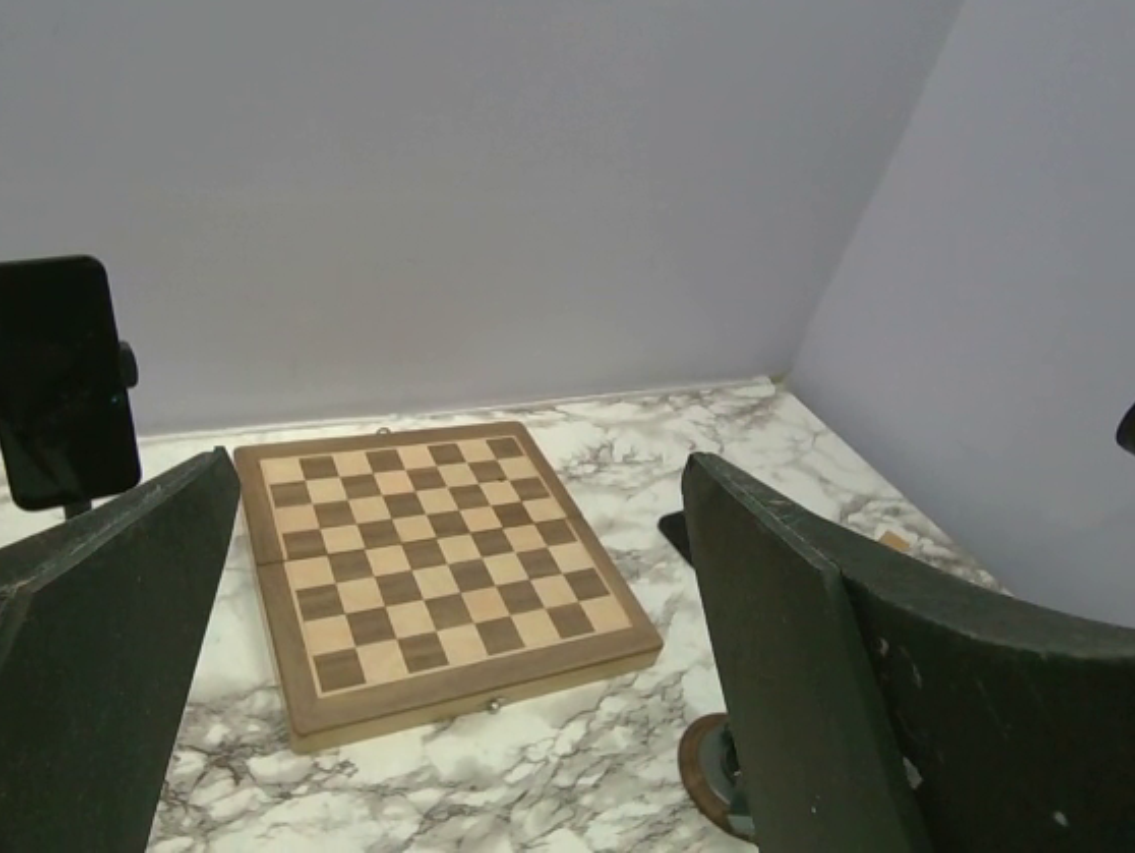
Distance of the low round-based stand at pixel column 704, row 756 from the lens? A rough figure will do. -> 56 centimeters.
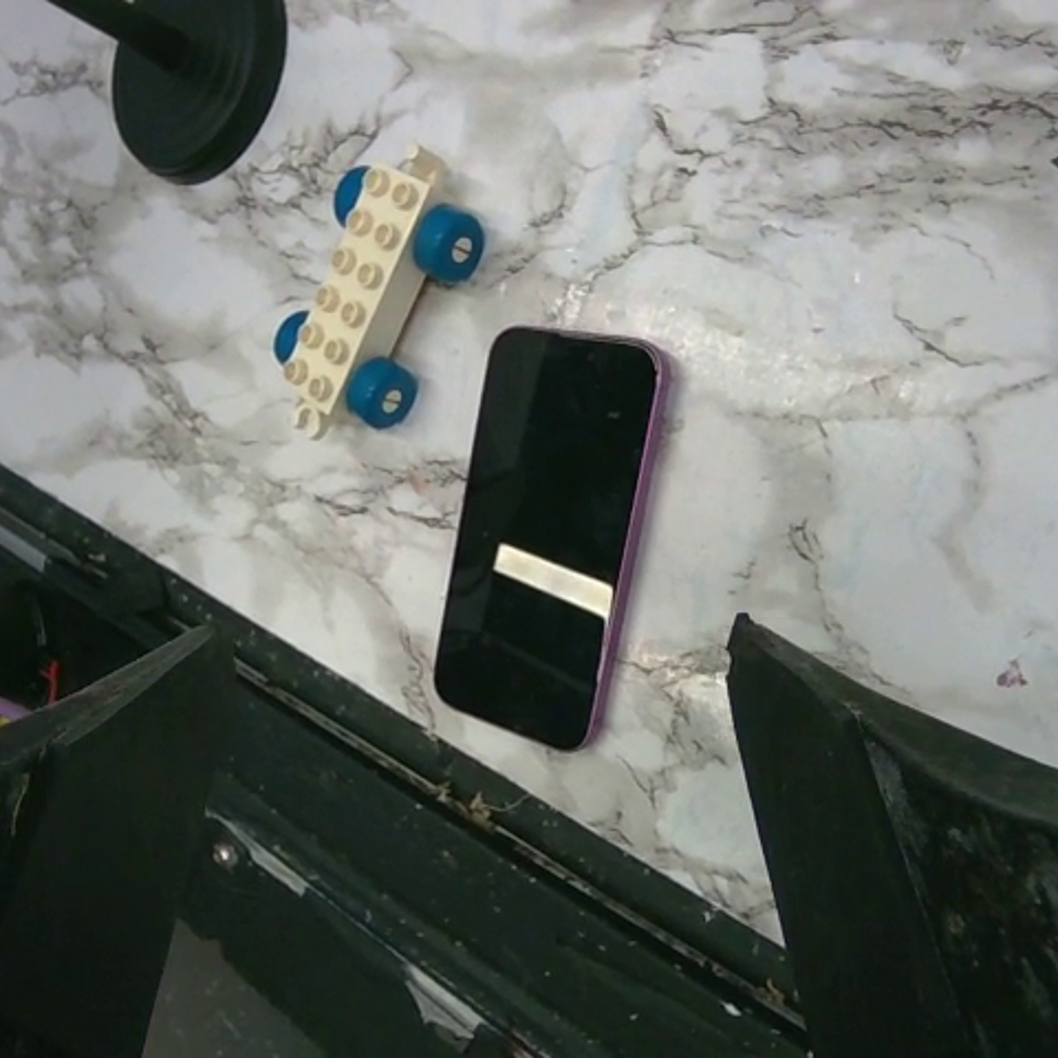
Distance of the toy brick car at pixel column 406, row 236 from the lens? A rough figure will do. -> 32 centimeters.
